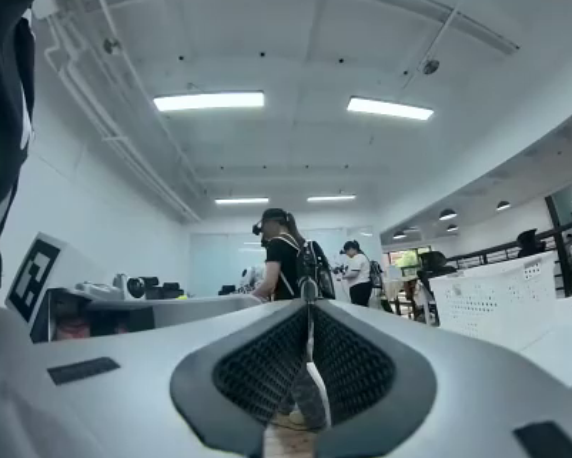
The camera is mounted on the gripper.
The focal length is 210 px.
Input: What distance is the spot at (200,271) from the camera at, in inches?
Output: Roughly 217.6 inches from the viewpoint.
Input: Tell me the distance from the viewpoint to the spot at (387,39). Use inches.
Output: The depth is 72.4 inches.
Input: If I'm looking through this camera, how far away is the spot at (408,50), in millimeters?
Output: 1942 millimeters.
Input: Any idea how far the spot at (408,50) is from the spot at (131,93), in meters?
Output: About 3.983 meters, straight-line.
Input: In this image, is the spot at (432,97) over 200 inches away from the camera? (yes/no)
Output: no
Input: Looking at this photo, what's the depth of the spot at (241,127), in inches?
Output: I'd say 142.2 inches.
